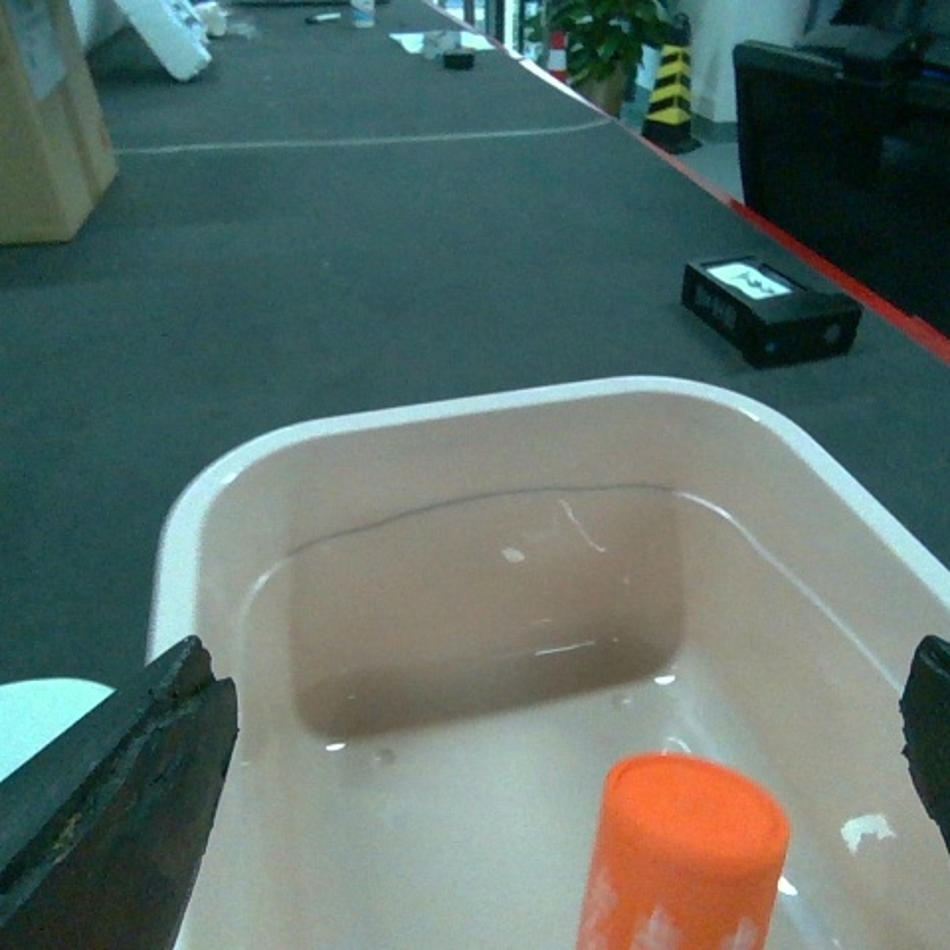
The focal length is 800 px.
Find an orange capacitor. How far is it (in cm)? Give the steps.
Location: (677, 854)
Edges: (595, 845), (778, 879)
Size in pixels = sqrt((778 - 595)^2 + (879 - 845)^2) = 186 px
True size ≈ 4.7 cm
Depth = focal length * true size / size in pixels = 800 * 4.7 / 186 = 20.2 cm
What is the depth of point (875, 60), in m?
0.756
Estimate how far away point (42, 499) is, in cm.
51.2
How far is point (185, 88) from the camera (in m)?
1.471
